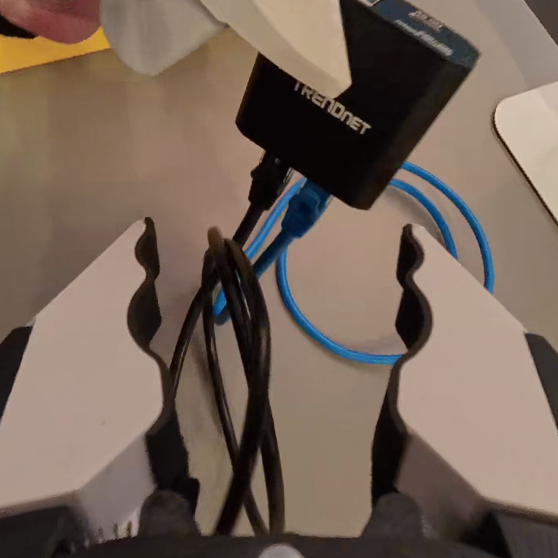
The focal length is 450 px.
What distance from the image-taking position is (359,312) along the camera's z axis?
303mm

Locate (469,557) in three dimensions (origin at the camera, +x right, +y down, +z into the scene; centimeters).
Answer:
(2.2, 3.2, 5.2)

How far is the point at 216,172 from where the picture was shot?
31.4 cm

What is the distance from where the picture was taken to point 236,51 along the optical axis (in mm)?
350

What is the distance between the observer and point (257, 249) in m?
0.287

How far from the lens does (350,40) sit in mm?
108

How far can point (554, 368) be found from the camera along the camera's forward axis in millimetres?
82

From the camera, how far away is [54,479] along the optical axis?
0.208ft

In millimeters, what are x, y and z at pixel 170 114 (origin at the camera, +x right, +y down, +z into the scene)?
(-79, -121, 322)

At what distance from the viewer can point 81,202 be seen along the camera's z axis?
0.950 ft

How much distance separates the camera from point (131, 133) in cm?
31.1
